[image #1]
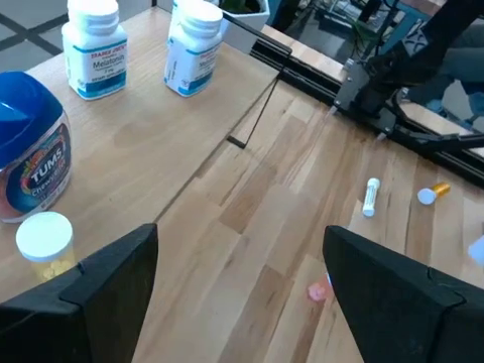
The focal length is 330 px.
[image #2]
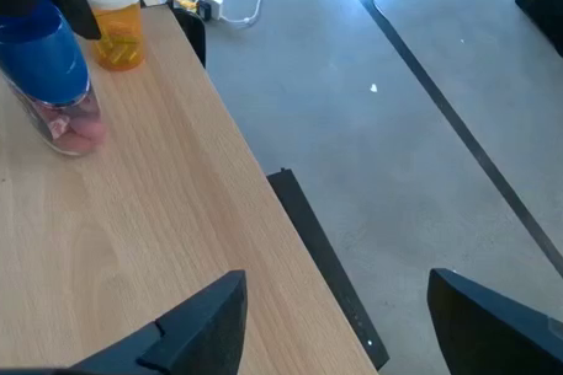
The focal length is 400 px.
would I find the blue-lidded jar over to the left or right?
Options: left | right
left
